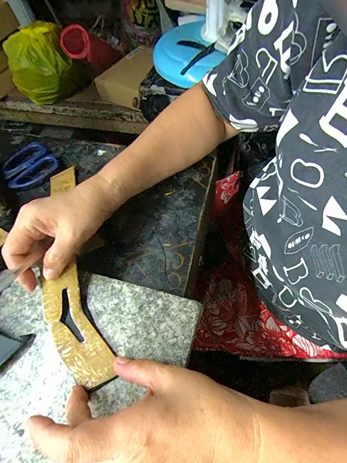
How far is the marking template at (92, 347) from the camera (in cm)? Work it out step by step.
Edge pixels: (54, 280), (100, 386)
Real size: about 11.1 cm
Apparent size = sqrt((100 - 54)^2 + (386 - 280)^2) = 116 px
Focal length: about 250 px
Depth = focal length * real size / apparent size = 250 * 11.1 / 116 = 23.9 cm
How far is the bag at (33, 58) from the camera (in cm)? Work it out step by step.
Edge pixels: (25, 25), (54, 102)
Real size: about 28.9 cm
Apparent size = sqrt((54 - 25)^2 + (102 - 25)^2) = 82 px
Depth = focal length * real size / apparent size = 250 * 28.9 / 82 = 88.1 cm
